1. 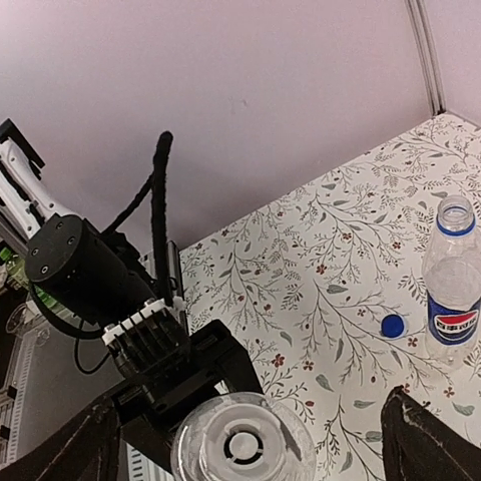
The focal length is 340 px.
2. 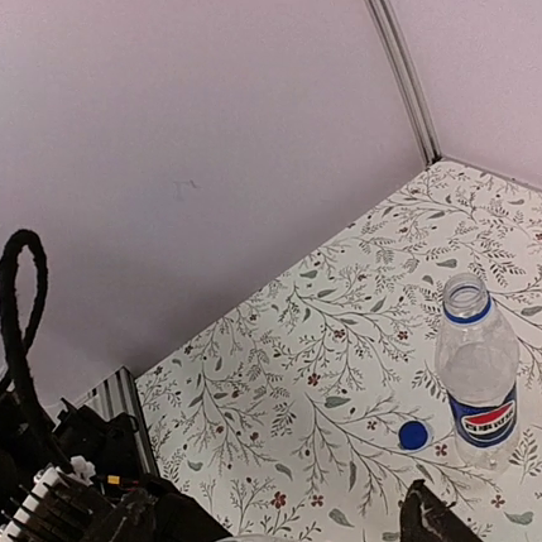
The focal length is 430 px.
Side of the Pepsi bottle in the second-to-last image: right.
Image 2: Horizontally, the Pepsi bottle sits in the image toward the right.
